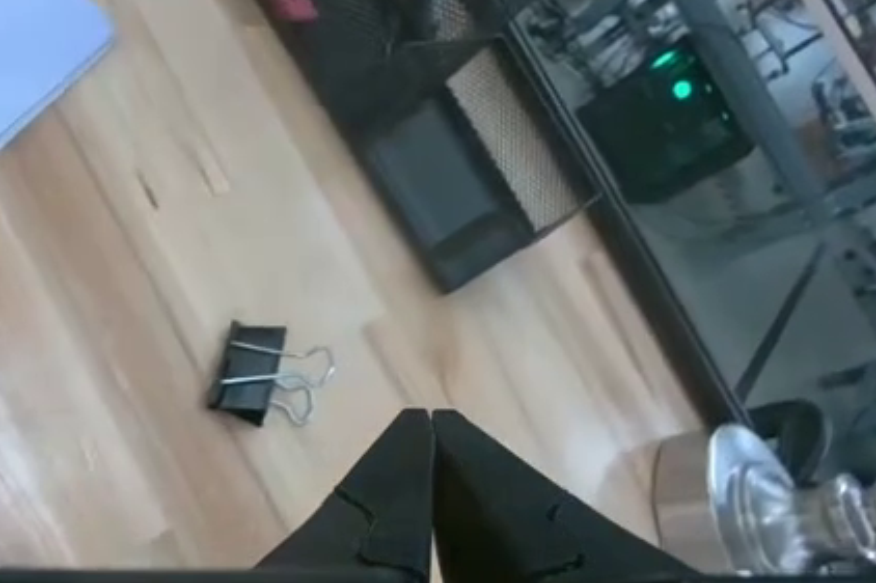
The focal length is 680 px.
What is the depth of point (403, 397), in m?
0.282
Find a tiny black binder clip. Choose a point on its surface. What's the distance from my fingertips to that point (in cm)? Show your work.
Where the fingertips would meet: at (431, 431), depth ≈ 10.9 cm
Tiny black binder clip: at (250, 376), depth ≈ 22.6 cm
Ahead = object depth - fingertip depth = 22.6 - 10.9 = 11.7 cm
Right of the fingertips ≈ -4.9 cm
Down from the fingertips ≈ 0.1 cm
Total distance = √(ahead² + right² + down²) = √(11.7² + (-4.9)² + 0.1²) = 12.7 cm
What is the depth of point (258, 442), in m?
0.230
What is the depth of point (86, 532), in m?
0.184
